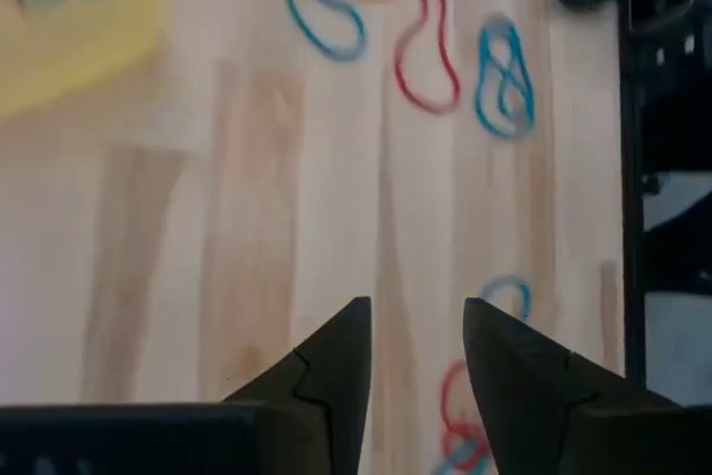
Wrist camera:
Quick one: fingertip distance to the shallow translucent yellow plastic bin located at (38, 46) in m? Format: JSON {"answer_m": 0.195}
